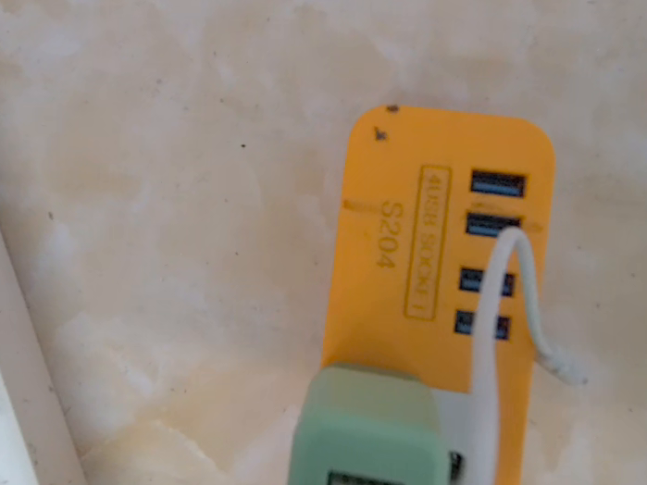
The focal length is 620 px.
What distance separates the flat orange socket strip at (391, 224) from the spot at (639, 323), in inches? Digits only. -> 3.3
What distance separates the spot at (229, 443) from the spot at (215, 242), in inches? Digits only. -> 2.1
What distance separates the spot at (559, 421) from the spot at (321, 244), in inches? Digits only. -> 3.2
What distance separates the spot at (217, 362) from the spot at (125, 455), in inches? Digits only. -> 1.4
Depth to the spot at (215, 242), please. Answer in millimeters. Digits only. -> 180
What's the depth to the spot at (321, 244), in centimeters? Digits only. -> 18.0
